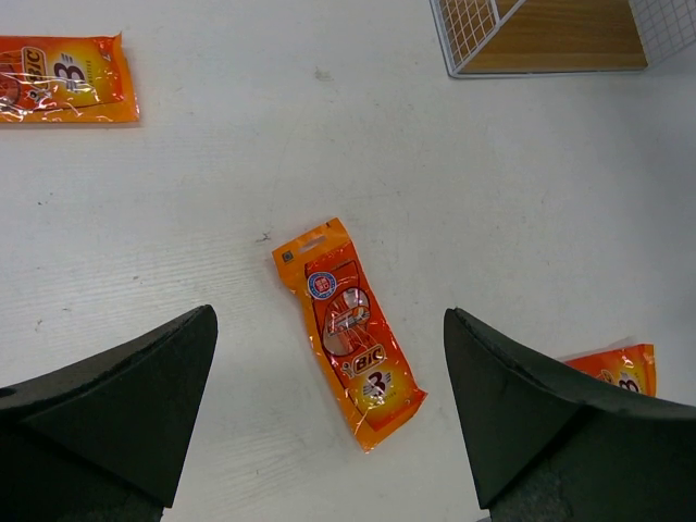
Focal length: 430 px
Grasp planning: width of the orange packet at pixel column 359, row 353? 6.8 cm.
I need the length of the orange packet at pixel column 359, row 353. 17.9 cm.
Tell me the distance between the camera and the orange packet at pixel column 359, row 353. 36.1 cm.
